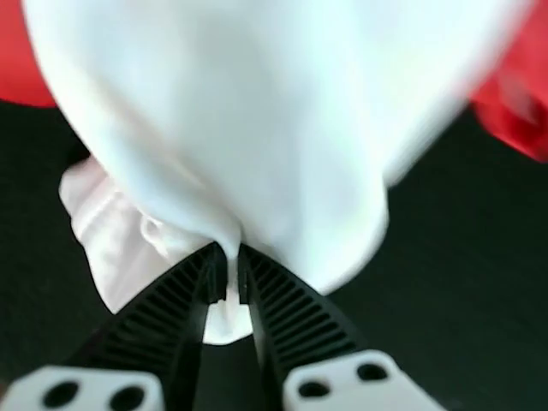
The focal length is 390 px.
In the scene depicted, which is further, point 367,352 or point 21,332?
point 21,332

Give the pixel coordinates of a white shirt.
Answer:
(258,128)

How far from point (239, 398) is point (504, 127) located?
0.172 metres

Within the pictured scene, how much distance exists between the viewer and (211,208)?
5.81 inches

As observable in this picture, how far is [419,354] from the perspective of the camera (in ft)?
0.588

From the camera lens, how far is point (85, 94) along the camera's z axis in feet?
0.428

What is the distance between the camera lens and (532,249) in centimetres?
16.1

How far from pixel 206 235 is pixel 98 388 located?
0.074 m

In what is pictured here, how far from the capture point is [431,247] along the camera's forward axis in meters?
0.167

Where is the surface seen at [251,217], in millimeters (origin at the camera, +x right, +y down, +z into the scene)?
(-9, 4, 153)

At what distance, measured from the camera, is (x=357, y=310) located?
0.180m

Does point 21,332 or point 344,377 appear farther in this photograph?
point 21,332

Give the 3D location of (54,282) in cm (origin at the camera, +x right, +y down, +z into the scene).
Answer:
(-11.1, 3.8, 19.6)

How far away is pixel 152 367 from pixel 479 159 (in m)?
0.140

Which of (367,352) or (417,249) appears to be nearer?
(367,352)

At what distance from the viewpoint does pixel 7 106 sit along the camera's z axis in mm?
178

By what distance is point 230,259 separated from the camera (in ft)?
0.476

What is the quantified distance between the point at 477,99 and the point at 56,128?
7.06 inches
